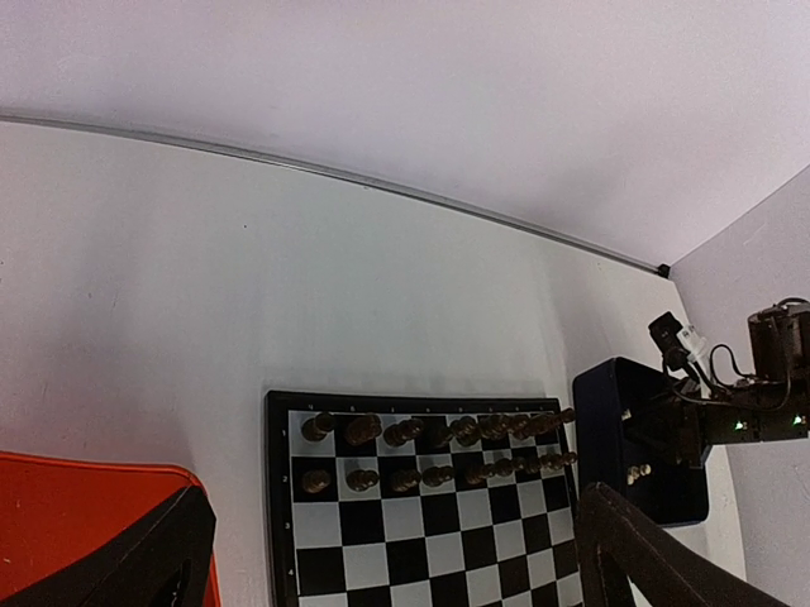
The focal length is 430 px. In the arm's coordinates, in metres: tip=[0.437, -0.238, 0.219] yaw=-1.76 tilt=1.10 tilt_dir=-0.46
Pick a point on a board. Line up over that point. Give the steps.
Board: at (453, 544)
Spot straight below the gripper: (246, 529)
Error right in the picture: about 0.150 m
Error up in the picture: about -0.003 m
Picture right, in the arm's axes = (cos(yaw), sin(yaw)) = (cos(-1.76), sin(-1.76)) = (-0.188, -0.982)
Picture up, in the arm's axes = (-sin(yaw), cos(yaw)) = (0.982, -0.188)
Move = error right * picture right + error up * picture up = 0.150 * (-0.188, -0.982) + (-0.003) * (0.982, -0.188) = (-0.031, -0.147) m
Goal = tip + move = (0.437, -0.238) + (-0.031, -0.147) = (0.406, -0.385) m
Length of the move = sqrt((-0.031)^2 + (-0.147)^2) = 0.150 m
Lined up to begin with (within 0.02 m)? 0.150 >= 0.02, so no
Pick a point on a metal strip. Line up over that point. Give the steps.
Metal strip: at (99, 129)
Spot straight below the gripper: (246, 529)
Error right in the picture: about -0.223 m
Error up in the picture: about 0.322 m
Picture right, in the arm's axes = (cos(yaw), sin(yaw)) = (cos(-1.76), sin(-1.76)) = (-0.188, -0.982)
Picture up, in the arm's axes = (-sin(yaw), cos(yaw)) = (0.982, -0.188)
Move = error right * picture right + error up * picture up = -0.223 * (-0.188, -0.982) + 0.322 * (0.982, -0.188) = (0.358, 0.158) m
Goal = tip + move = (0.437, -0.238) + (0.358, 0.158) = (0.795, -0.080) m
Length of the move = sqrt(0.358^2 + 0.158^2) = 0.391 m
Lined up to begin with (within 0.02 m)? 0.391 >= 0.02, so no
